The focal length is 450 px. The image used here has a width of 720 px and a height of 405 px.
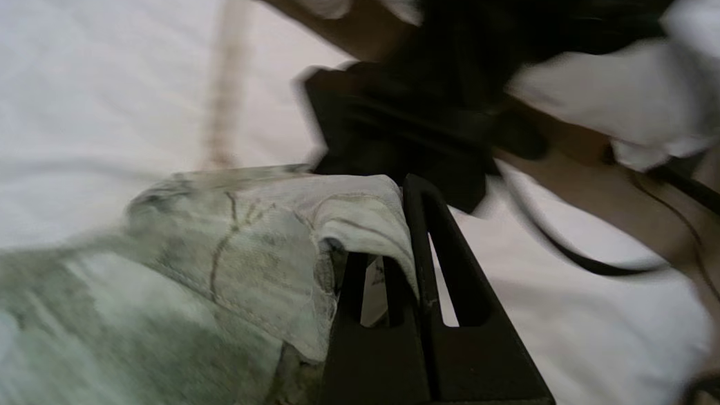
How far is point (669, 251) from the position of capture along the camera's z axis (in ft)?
3.831

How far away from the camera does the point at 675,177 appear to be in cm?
128.6

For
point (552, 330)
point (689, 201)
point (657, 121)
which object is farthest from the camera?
point (689, 201)

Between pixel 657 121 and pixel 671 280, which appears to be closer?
pixel 671 280

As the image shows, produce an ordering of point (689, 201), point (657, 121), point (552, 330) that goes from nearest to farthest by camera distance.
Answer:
point (552, 330), point (657, 121), point (689, 201)

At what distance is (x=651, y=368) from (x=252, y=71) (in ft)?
1.706

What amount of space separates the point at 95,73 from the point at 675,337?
2.231ft

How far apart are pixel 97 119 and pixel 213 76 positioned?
13.5 centimetres

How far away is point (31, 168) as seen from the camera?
0.449 m

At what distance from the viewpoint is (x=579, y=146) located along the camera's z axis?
121.5cm

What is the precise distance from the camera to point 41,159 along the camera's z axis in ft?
1.493

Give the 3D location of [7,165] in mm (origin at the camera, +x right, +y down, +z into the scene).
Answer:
(-354, -37, 450)

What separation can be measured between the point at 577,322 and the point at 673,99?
66.7 cm

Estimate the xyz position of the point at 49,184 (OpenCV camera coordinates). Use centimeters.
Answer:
(-30.5, -1.8, 44.1)

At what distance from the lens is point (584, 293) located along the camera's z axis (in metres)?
0.432

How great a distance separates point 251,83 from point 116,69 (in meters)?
0.159

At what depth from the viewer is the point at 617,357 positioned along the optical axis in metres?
0.407

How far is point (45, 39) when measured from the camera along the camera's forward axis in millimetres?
549

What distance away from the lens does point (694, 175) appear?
1.313 m

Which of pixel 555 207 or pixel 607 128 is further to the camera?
pixel 607 128

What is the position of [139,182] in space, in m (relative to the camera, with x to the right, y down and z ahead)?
(-0.219, -0.019, 0.448)

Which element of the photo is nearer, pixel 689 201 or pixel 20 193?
pixel 20 193

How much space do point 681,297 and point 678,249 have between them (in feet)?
2.875
